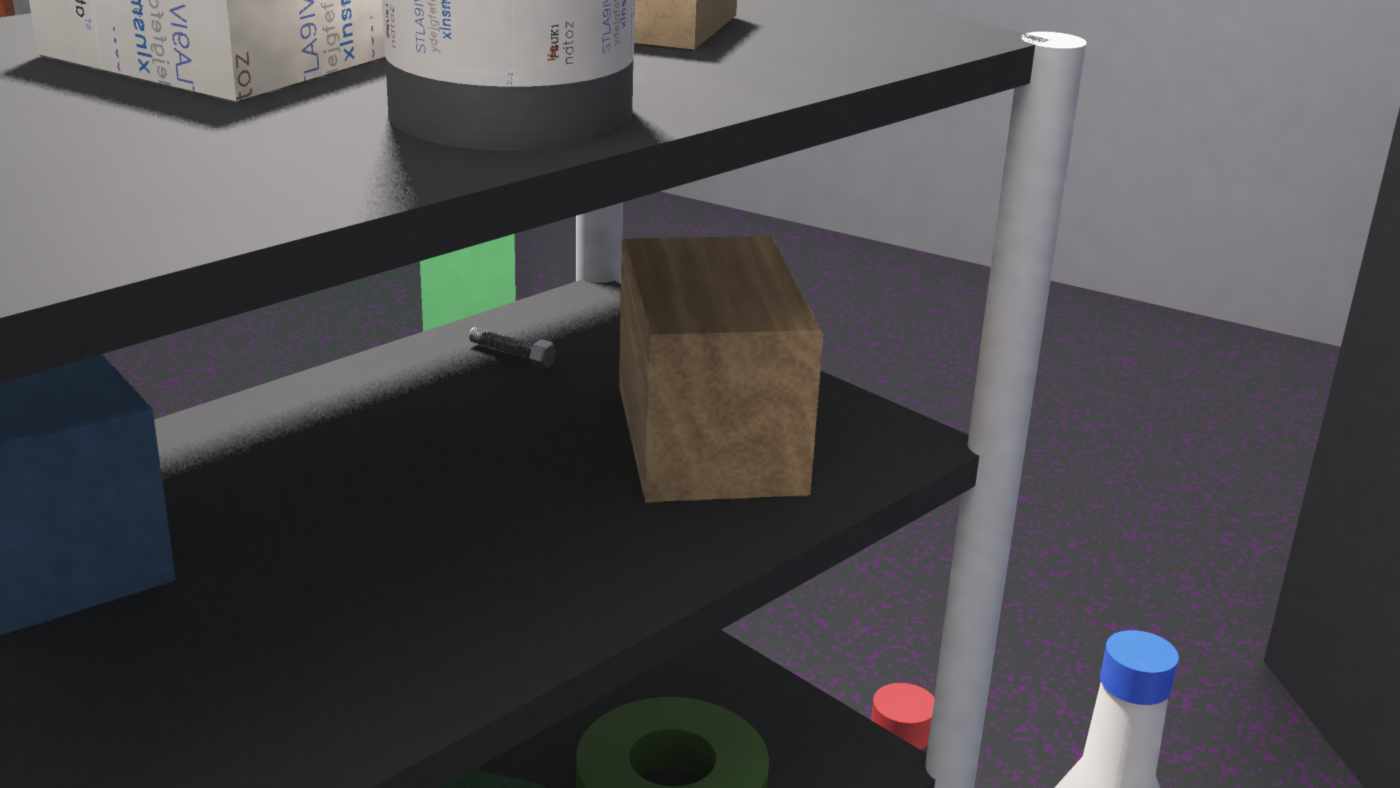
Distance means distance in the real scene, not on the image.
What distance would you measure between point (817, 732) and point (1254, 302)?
314.6cm

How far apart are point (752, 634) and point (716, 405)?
6.364 ft

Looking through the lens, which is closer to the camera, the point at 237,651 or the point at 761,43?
the point at 237,651

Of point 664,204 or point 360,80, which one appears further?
point 664,204

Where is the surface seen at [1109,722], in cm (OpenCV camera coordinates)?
(17.6, 14.1, 66.9)

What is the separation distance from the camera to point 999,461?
0.529 meters

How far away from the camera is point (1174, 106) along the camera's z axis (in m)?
3.429

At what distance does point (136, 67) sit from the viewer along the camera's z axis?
395mm

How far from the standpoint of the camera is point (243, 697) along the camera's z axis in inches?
15.72

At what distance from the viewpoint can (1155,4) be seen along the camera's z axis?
3368mm

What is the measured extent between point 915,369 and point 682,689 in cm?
266.3

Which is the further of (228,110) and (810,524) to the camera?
(810,524)

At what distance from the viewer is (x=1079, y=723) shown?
2221 millimetres

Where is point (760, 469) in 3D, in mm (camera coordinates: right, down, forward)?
(19, 24, 494)

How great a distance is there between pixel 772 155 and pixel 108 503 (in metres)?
0.202

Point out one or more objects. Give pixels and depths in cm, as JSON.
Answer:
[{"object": "bolt", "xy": [511, 345], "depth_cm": 58.2}]

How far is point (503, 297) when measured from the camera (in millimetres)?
2297

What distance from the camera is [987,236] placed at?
3.769 m
